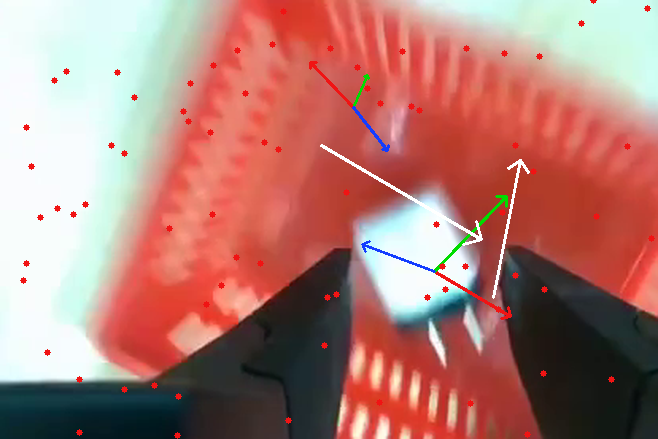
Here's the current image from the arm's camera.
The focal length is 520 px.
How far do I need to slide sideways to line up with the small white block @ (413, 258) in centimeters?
0.3 left
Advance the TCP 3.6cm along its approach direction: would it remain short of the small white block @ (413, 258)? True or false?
true
